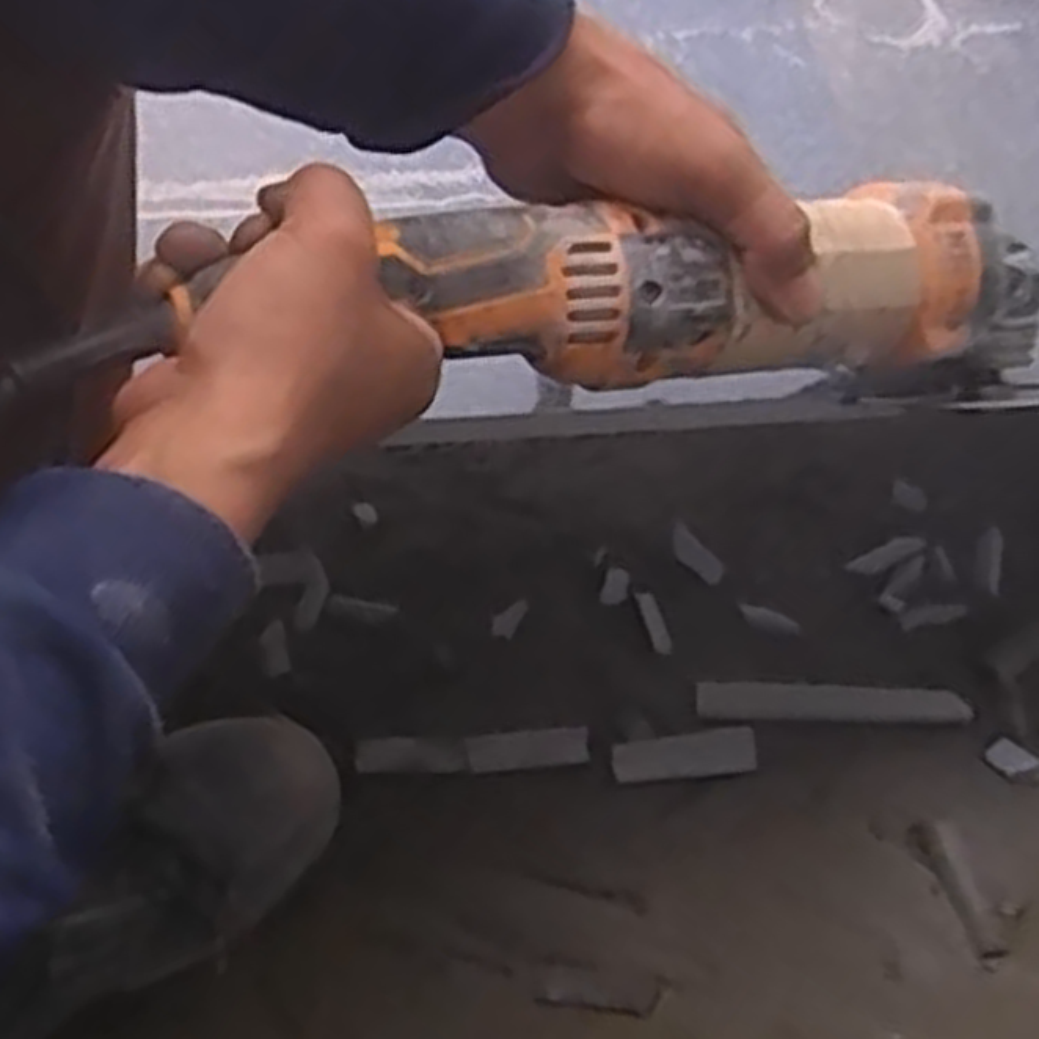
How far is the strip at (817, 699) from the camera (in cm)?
68.8
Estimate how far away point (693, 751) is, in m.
0.67
